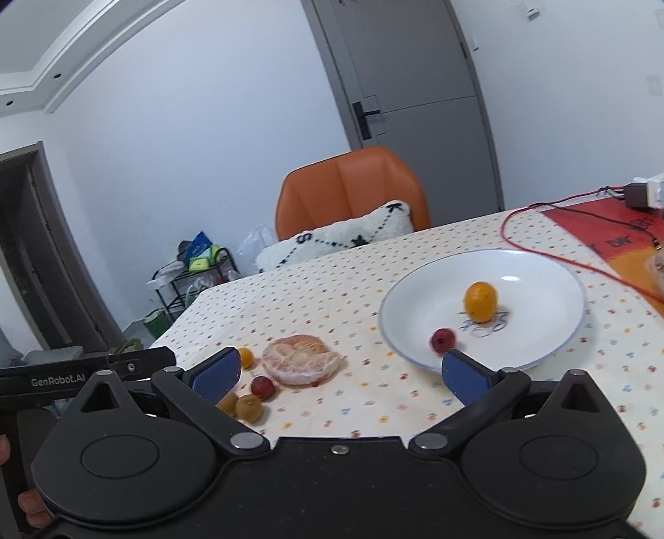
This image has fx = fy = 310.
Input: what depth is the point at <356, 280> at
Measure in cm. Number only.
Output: 48.3
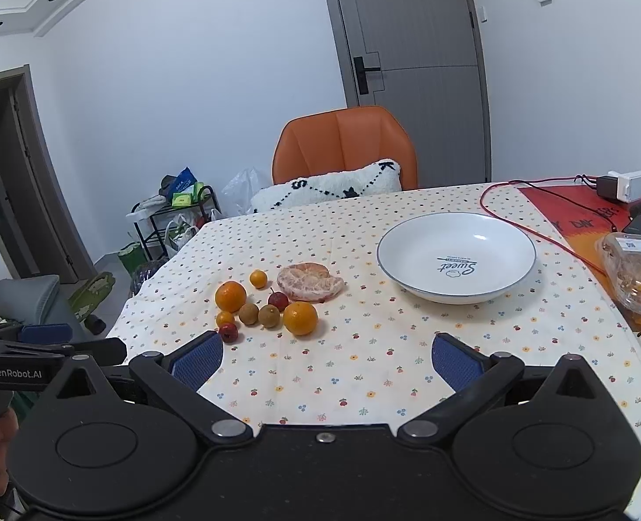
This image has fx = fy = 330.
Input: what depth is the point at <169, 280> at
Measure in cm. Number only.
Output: 53.8
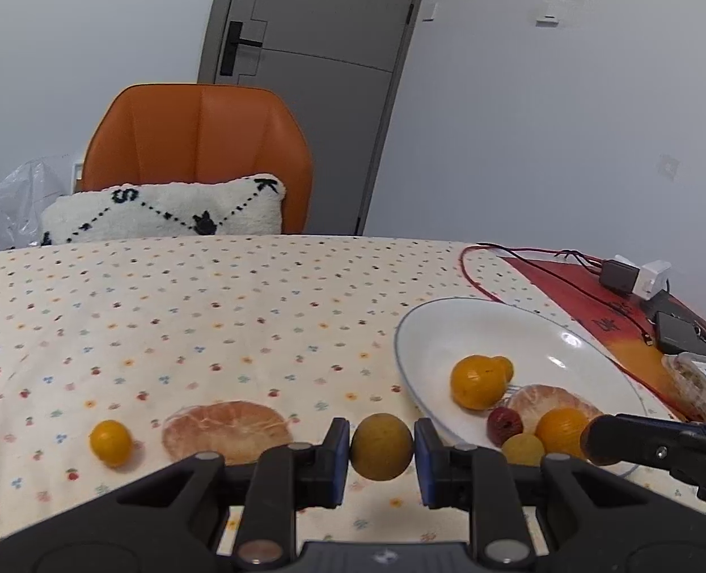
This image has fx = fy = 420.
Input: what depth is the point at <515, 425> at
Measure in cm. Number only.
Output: 24.4
